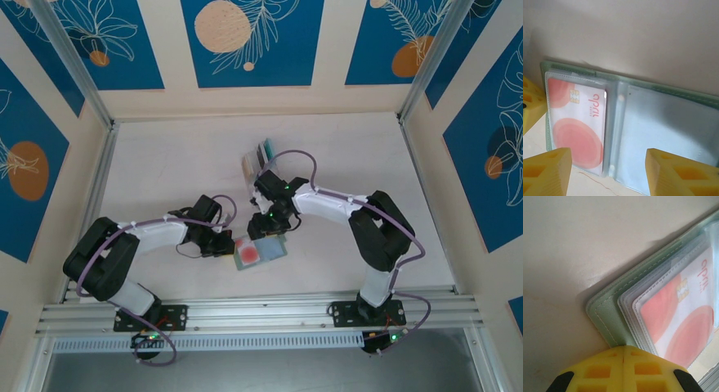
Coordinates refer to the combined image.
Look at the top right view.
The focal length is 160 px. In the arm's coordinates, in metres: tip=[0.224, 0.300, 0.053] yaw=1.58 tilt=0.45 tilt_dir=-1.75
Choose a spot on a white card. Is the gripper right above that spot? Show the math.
White card: at (578, 122)
Going straight down, the gripper lands at: (629, 124)
Error right in the picture ≈ -0.041 m
Error up in the picture ≈ -0.004 m
Picture right, in the arm's axes = (cos(yaw), sin(yaw)) = (cos(1.58), sin(1.58)) = (-0.009, 1.000)
Picture up, in the arm's axes = (-sin(yaw), cos(yaw)) = (-1.000, -0.009)
Move = error right * picture right + error up * picture up = -0.041 * (-0.009, 1.000) + (-0.004) * (-1.000, -0.009) = (0.004, -0.041) m
Goal = tip + move = (0.224, 0.300) + (0.004, -0.041) = (0.228, 0.259) m
Distance to move = sqrt(0.004^2 + (-0.041)^2) = 0.041 m
Lined up (within 0.02 m)? 0.041 >= 0.02, so no
